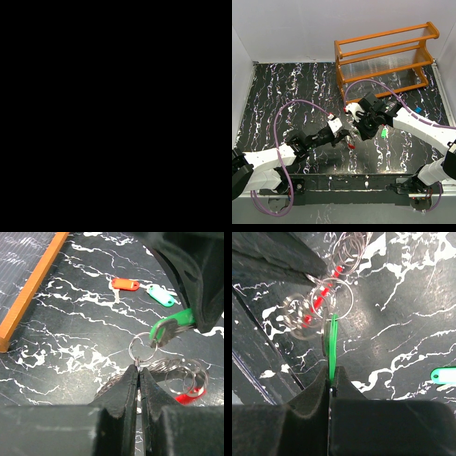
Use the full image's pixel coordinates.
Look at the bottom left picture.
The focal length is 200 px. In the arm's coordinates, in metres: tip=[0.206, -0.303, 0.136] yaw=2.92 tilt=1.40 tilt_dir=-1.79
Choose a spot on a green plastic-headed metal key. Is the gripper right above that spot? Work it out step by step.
Green plastic-headed metal key: pixel (172, 325)
Going straight down, the gripper lands at: (141, 408)
Gap right in the picture ≈ 0.023 m
Gap up in the picture ≈ 0.024 m
Picture right, in the arm's axes = (cos(yaw), sin(yaw)) = (cos(2.92), sin(2.92)) = (-0.976, 0.220)
Picture up, in the arm's axes = (-sin(yaw), cos(yaw)) = (-0.220, -0.976)
Move = gap right * picture right + gap up * picture up = 0.023 * (-0.976, 0.220) + 0.024 * (-0.220, -0.976) = (-0.028, -0.018) m
New position = tip + move = (0.206, -0.303) + (-0.028, -0.018) = (0.178, -0.321) m
Distance to move = sqrt((-0.028)^2 + (-0.018)^2) = 0.033 m
Lined up (within 0.02 m)? 0.033 >= 0.02, so no
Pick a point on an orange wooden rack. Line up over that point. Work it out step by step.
Orange wooden rack: pixel (29, 293)
Going straight down, the gripper lands at: (141, 408)
Gap right in the picture ≈ -0.181 m
Gap up in the picture ≈ 0.176 m
Picture right, in the arm's axes = (cos(yaw), sin(yaw)) = (cos(2.92), sin(2.92)) = (-0.976, 0.220)
Picture up, in the arm's axes = (-sin(yaw), cos(yaw)) = (-0.220, -0.976)
Move = gap right * picture right + gap up * picture up = -0.181 * (-0.976, 0.220) + 0.176 * (-0.220, -0.976) = (0.138, -0.212) m
New position = tip + move = (0.206, -0.303) + (0.138, -0.212) = (0.344, -0.515) m
Distance to move = sqrt(0.138^2 + (-0.212)^2) = 0.253 m
Lined up to begin with (within 0.02 m)? 0.253 >= 0.02, so no
